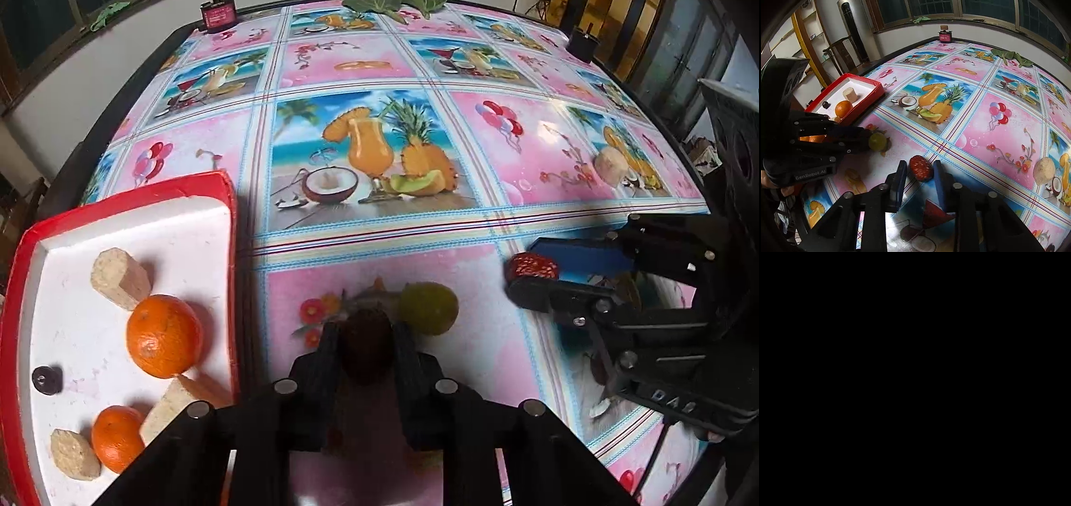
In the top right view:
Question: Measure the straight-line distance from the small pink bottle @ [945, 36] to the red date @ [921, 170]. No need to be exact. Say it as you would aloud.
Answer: Fifty-five centimetres.

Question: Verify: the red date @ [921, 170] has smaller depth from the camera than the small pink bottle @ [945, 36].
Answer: Yes.

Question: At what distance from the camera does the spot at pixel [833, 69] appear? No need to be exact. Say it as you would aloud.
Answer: One hundred thirty-four centimetres.

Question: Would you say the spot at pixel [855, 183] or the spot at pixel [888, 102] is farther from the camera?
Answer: The spot at pixel [888, 102].

